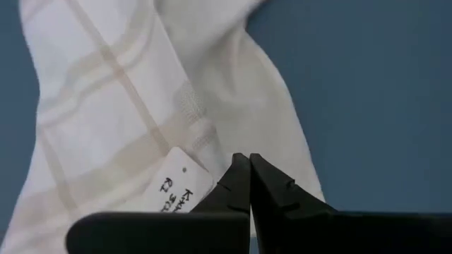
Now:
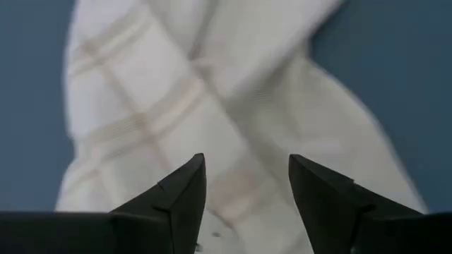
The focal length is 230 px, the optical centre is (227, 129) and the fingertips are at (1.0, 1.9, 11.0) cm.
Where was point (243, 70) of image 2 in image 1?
[202, 38]
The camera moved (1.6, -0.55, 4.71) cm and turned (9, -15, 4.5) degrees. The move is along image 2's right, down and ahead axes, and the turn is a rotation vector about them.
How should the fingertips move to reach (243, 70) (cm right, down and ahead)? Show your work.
Match in image 1: (202, 38)
Lens distortion: small
Corrected for the turn = (202, 38) rotated by (-9, 15, -4.5) degrees = (257, 77)
Shift in x = 257 - 243 = 14 px
Pixels from centre = 257 - 227 = 30 px
Depth = (focal length · move right - pixels from centre · move ahead) / shift = (230 · 1.6 - 30 · 4.71) / 14 = (368 - 141.3) / 14 = 226.7 / 14 = 16.2 cm
Right of the camera = (x - centre x) · depth / focal length = (243 - 227) · 16.2 / 230 = 1.1 cm
Down from the camera = (y - centre y) · depth / focal length = (70 - 129) · 16.2 / 230 = -4.2 cm
Offset = (right, down, depth) - fingertips = (1.1, -4.2, 16.2) - (1.0, 1.9, 11.0) = (0.1, -6.1, 5.2) cm
Is that point where the fingertips would close? no
